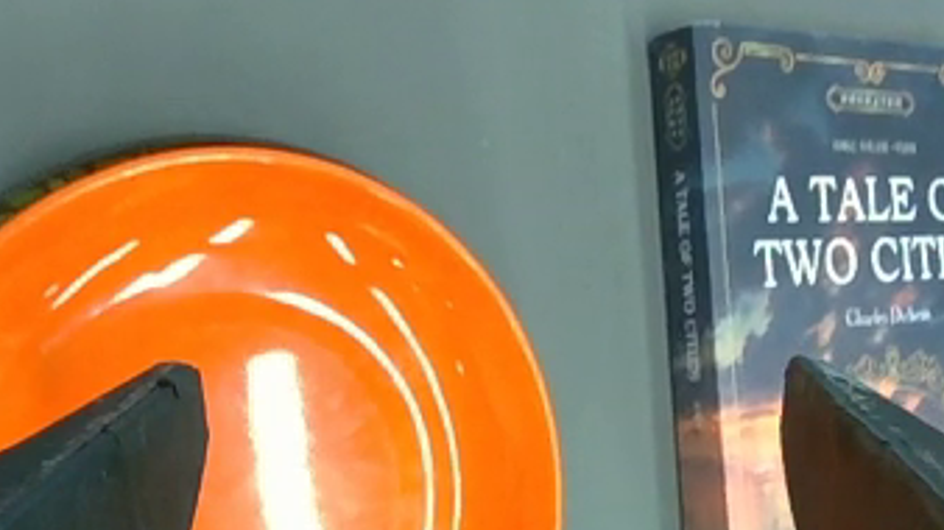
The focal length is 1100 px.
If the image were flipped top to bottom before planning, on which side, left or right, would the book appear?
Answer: Right
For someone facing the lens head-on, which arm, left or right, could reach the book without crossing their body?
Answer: Left
